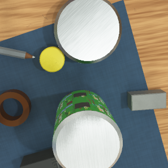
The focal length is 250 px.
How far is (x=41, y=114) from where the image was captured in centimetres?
36.1

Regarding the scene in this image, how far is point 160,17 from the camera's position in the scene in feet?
1.140

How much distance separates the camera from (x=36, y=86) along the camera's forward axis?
353 mm

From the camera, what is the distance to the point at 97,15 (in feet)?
1.006

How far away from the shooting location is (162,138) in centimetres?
38.1
